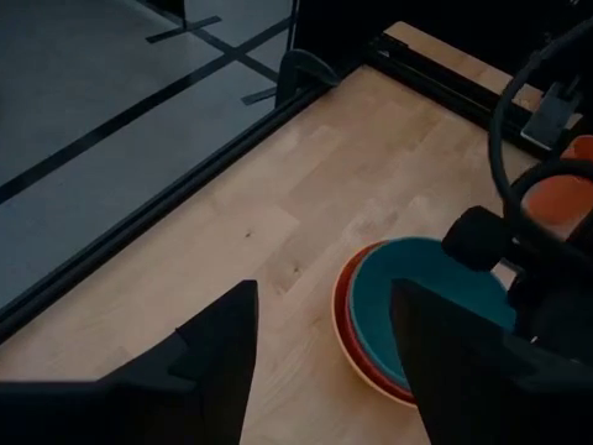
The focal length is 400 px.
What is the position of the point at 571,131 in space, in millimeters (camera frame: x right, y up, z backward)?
(418, 138, -616)

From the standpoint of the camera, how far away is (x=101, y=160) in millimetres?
1509

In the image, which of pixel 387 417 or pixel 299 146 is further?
pixel 299 146

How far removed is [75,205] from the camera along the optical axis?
1.381 m

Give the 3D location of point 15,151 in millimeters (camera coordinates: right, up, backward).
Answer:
(-1065, 269, -1475)

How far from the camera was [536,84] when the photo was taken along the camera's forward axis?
751mm

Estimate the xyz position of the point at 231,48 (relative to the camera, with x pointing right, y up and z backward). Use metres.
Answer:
(-0.331, 0.881, -2.023)

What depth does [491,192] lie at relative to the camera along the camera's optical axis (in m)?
0.571

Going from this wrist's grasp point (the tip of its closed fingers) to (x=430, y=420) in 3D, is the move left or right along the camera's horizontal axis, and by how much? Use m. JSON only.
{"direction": "right", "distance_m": 0.021}

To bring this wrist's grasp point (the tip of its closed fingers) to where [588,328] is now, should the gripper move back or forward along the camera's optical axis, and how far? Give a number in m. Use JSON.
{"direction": "forward", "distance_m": 0.116}

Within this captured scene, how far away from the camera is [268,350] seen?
0.398 metres

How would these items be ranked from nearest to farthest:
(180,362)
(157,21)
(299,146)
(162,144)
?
(180,362) < (299,146) < (162,144) < (157,21)

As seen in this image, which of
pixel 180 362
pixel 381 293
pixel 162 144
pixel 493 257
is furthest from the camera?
pixel 162 144

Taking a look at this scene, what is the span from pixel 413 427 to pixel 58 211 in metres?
1.377

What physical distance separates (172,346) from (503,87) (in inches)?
31.69

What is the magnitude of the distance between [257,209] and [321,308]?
14.7 cm

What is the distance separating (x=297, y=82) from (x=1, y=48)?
6.117 ft

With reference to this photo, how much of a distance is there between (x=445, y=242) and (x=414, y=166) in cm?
29.6

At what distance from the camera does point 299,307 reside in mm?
429

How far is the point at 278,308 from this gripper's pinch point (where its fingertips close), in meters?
0.324

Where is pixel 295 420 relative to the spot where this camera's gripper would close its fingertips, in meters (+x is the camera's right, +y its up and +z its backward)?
(-0.008, -0.162, -0.254)

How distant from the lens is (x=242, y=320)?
0.080 meters

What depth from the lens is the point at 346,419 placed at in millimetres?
371

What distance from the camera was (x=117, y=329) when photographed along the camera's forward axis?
386mm

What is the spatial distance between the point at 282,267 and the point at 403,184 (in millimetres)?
217

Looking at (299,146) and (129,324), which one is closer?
(129,324)

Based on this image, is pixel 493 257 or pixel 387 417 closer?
pixel 493 257
